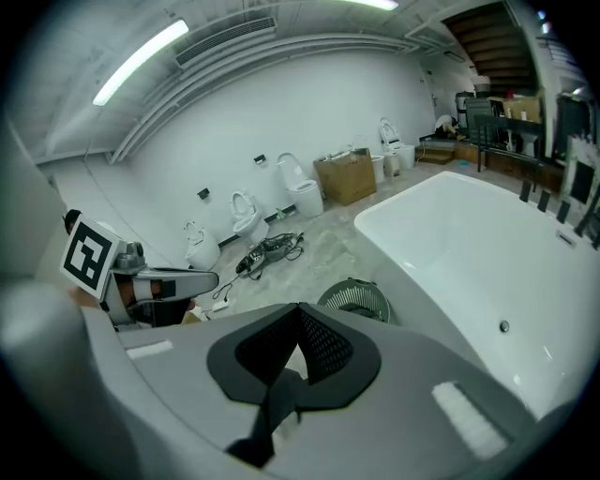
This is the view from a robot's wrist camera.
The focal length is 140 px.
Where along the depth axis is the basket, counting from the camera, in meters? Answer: 0.70 metres
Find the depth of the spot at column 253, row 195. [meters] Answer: 2.30 metres
